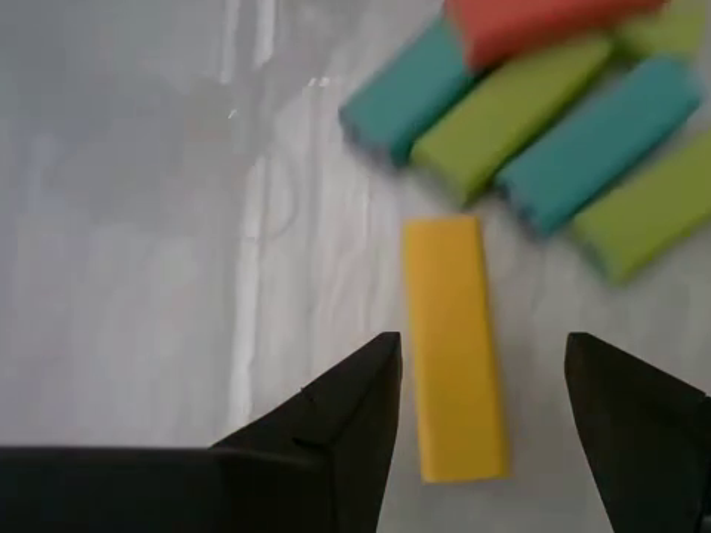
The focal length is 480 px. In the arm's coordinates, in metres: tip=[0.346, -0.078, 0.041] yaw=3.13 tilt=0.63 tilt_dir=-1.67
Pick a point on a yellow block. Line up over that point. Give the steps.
Yellow block: pixel (454, 348)
Going straight down, the gripper lands at: (457, 363)
Gap right in the image ~ -0.001 m
Gap up in the image ~ 0.004 m
Image right, in the arm's axes = (cos(yaw), sin(yaw)) = (cos(3.13), sin(3.13)) = (-1.000, 0.012)
Image up, in the arm's axes = (-sin(yaw), cos(yaw)) = (-0.012, -1.000)
Move = gap right * image right + gap up * image up = -0.001 * (-1.000, 0.012) + 0.004 * (-0.012, -1.000) = (0.001, -0.004) m
Goal = tip + move = (0.346, -0.078) + (0.001, -0.004) = (0.347, -0.082) m
Distance to move = sqrt(0.001**2 + (-0.004)**2) = 0.004 m
Lined up to begin with (within 0.02 m)? 0.004 < 0.02, so yes
